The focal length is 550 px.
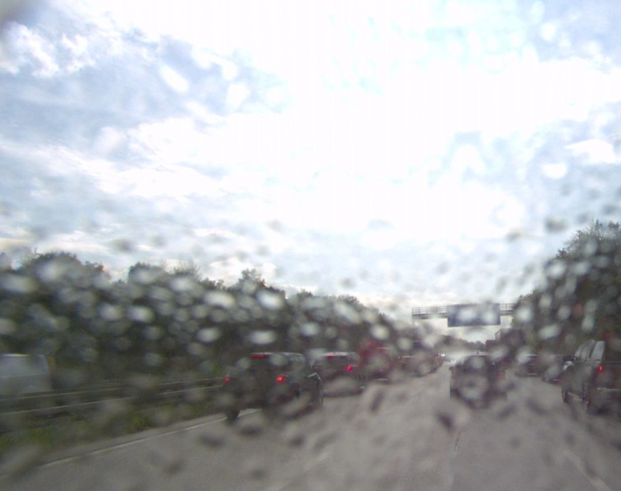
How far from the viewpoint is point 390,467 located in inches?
276

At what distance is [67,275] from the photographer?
84837 mm

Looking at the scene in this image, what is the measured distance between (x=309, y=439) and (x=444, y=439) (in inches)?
96.7

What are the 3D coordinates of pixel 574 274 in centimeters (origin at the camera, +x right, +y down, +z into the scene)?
(2923, 257, 5727)

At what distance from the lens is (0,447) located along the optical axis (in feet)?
31.9

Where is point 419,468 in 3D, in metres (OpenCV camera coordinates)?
(1.39, 2.85, 6.85)

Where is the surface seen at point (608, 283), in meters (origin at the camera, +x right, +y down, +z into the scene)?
(28.33, 2.95, 48.21)

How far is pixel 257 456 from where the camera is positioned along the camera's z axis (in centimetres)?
885

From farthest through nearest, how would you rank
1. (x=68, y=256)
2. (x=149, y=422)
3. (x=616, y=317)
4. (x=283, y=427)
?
1. (x=68, y=256)
2. (x=616, y=317)
3. (x=149, y=422)
4. (x=283, y=427)

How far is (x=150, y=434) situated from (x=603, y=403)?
9.64 metres

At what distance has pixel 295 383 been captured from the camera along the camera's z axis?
44.9 ft

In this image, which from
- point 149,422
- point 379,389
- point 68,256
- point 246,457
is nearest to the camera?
point 246,457

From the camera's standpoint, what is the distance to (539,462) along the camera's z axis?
6.51 meters

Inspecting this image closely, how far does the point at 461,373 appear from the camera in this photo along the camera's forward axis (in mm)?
15445

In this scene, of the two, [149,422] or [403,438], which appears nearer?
[403,438]

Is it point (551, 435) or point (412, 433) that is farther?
point (412, 433)

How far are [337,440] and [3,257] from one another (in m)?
95.0

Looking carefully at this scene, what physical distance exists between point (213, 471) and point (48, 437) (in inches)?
170

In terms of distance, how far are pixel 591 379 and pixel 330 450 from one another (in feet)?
21.2

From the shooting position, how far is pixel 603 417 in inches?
424

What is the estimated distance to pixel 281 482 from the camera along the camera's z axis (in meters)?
6.60

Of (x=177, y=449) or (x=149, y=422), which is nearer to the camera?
(x=177, y=449)

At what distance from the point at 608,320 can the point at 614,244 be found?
7.81m
